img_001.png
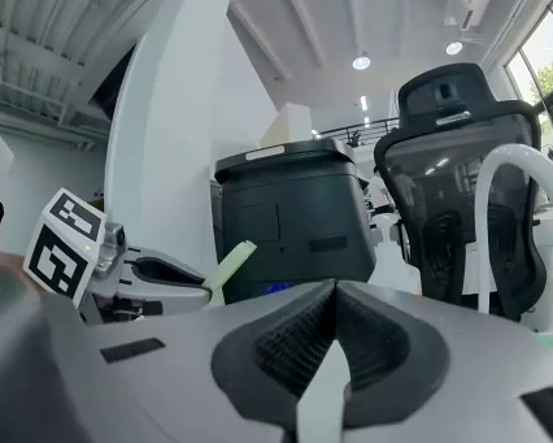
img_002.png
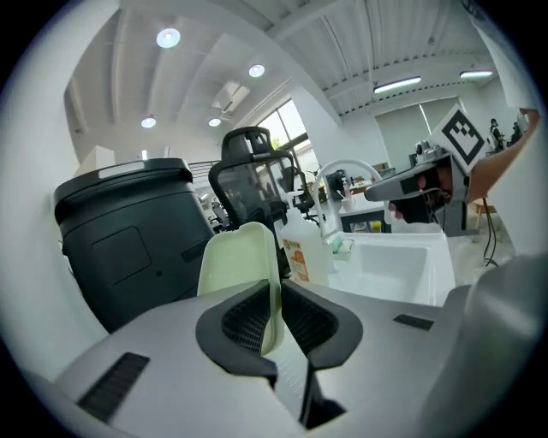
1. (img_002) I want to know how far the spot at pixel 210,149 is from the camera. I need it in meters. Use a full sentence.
The spot at pixel 210,149 sits 5.498 metres from the camera.
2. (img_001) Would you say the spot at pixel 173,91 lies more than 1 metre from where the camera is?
no
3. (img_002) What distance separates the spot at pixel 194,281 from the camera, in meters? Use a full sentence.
From the look of it, the spot at pixel 194,281 is 0.376 metres from the camera.
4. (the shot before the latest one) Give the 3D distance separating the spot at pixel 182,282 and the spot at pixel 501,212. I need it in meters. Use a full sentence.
The straight-line distance between the spot at pixel 182,282 and the spot at pixel 501,212 is 0.780 metres.
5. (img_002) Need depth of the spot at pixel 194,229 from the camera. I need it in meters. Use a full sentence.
Looking through the camera, the spot at pixel 194,229 is about 0.427 metres away.
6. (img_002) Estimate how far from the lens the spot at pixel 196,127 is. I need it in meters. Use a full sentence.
The image puts the spot at pixel 196,127 at a depth of 4.792 metres.
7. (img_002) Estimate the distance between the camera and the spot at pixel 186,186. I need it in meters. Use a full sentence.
The camera is separated from the spot at pixel 186,186 by 0.437 metres.
